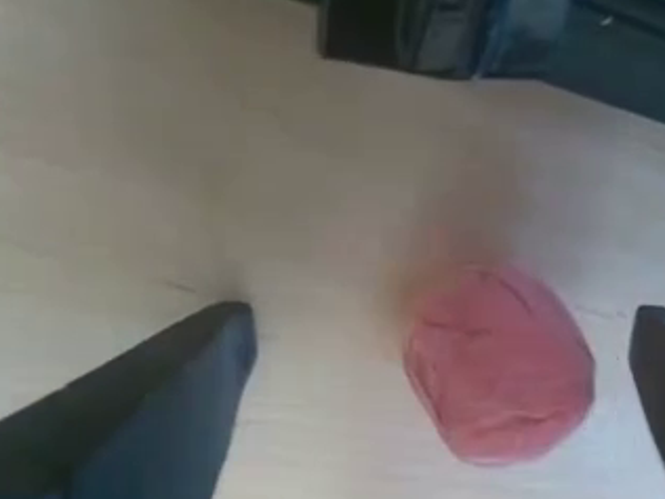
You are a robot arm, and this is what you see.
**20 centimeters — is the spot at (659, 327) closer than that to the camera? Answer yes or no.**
Yes

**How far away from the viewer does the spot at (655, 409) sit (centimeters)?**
9.7 centimeters

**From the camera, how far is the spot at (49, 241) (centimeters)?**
8.8 centimeters

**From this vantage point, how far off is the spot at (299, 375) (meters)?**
0.103 meters

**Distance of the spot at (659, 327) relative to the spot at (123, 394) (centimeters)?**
7.1 centimeters

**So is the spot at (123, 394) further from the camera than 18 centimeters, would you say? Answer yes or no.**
No

